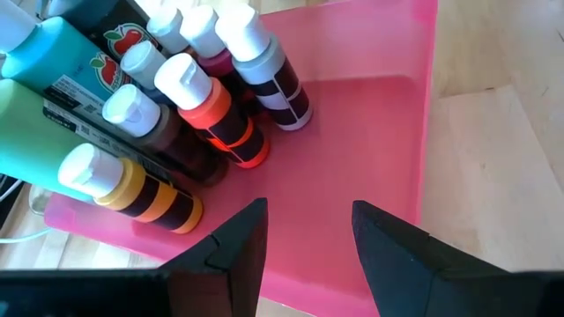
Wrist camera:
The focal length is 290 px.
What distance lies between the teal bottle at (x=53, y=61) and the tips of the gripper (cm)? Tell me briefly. Looks like 17.3 centimeters.
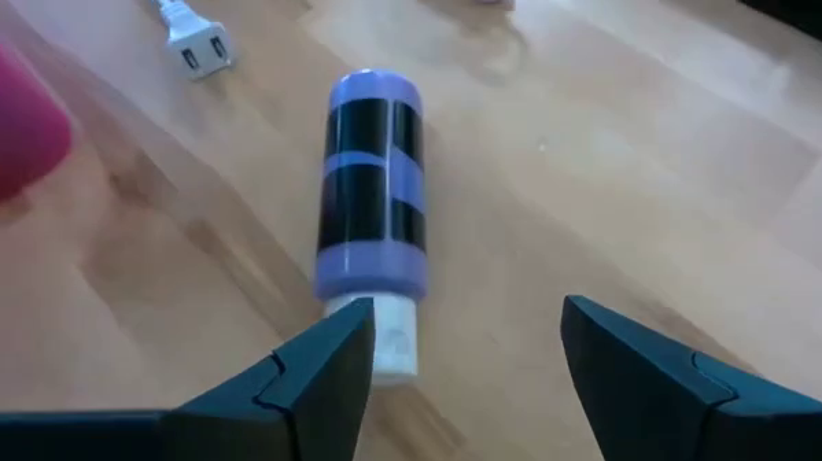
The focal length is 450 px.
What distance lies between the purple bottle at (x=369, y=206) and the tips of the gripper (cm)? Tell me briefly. Looks like 4.6 centimeters.
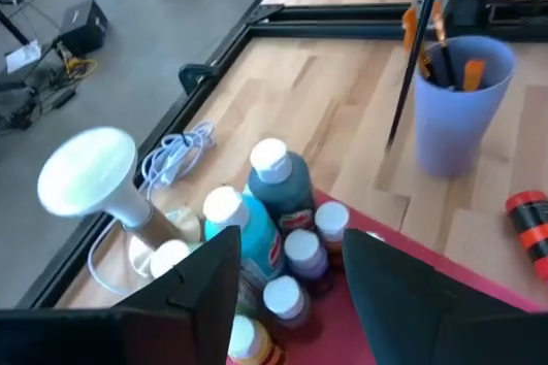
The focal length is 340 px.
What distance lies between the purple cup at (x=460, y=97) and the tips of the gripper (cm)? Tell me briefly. Looks like 24.9 centimeters.
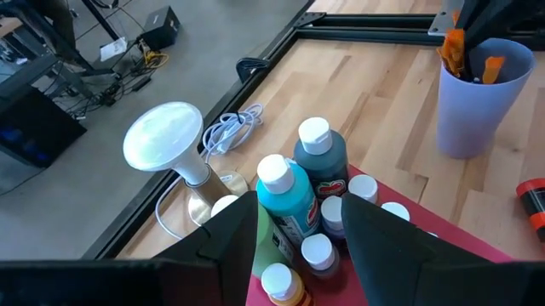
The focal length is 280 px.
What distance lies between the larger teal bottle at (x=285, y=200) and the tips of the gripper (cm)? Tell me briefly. Looks like 12.7 centimeters.
